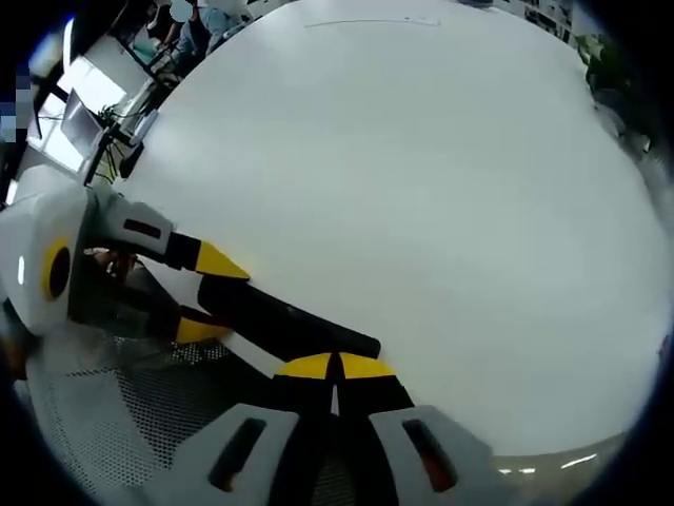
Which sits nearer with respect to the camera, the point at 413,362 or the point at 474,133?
the point at 413,362

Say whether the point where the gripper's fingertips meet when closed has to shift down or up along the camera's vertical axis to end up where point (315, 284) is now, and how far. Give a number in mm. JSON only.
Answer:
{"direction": "up", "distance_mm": 34}

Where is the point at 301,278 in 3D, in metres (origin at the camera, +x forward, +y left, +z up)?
(0.156, 0.024, -0.018)

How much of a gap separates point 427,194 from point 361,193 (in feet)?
0.159

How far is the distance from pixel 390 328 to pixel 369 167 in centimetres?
12.0

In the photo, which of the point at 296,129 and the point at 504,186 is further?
the point at 296,129

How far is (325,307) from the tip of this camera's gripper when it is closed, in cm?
3.2

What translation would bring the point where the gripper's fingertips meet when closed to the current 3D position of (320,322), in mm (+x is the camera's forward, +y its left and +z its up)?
(13, 21, 10)

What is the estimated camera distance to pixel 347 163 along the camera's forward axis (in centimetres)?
17.0

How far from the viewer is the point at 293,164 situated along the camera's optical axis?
18.4 centimetres

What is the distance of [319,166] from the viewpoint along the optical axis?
0.177 meters

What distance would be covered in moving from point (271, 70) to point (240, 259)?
31.2 centimetres

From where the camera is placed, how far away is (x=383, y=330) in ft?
0.438

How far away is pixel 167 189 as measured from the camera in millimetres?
241

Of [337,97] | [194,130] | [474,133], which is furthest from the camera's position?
[194,130]

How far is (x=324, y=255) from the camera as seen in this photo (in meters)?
0.156

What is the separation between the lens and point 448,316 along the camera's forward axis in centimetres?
12.5

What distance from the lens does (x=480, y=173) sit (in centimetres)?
14.0

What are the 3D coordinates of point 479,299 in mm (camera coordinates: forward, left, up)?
(121, -94, -31)

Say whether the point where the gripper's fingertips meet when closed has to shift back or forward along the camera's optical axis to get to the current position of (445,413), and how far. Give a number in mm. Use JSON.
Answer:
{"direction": "back", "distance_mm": 21}

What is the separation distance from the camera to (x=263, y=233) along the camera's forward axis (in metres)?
0.174

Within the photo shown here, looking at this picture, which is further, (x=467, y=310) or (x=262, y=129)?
(x=262, y=129)

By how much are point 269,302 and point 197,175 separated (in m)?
0.192

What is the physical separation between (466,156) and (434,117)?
0.051 meters

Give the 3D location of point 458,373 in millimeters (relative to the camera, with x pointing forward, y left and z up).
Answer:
(113, -80, -78)

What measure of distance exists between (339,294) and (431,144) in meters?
0.140

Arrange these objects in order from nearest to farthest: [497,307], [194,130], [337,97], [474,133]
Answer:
[497,307]
[474,133]
[337,97]
[194,130]
